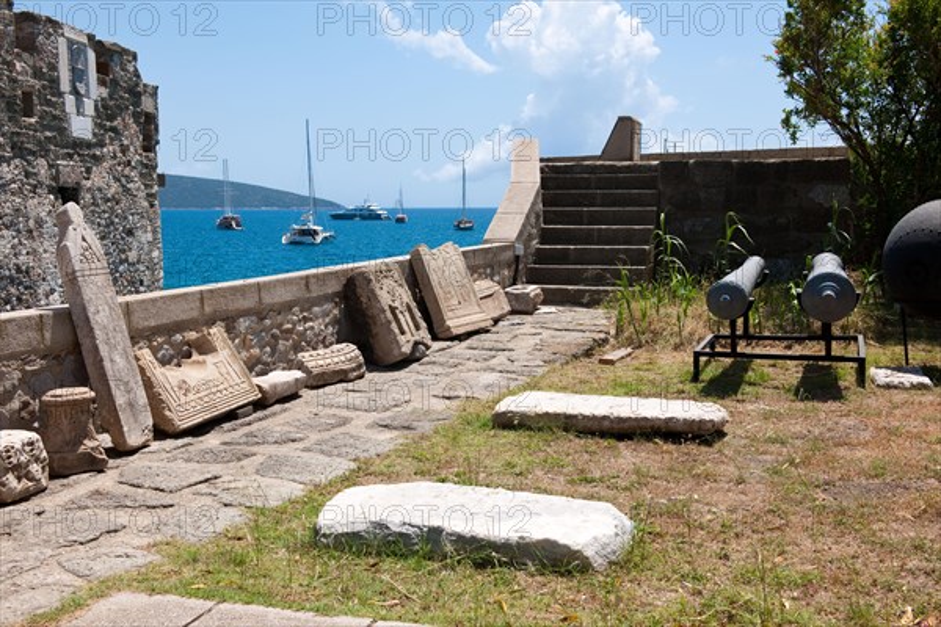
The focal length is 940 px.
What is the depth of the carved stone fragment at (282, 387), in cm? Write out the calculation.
Endpoints: (258, 392), (306, 376)
Actual size ≈ 35.2 cm
Apparent size = √((306 − 258)² + (392 − 376)²) = 51 px
Depth = focal length × actual size / apparent size = 940 × 35.2 / 51 = 648.8 cm
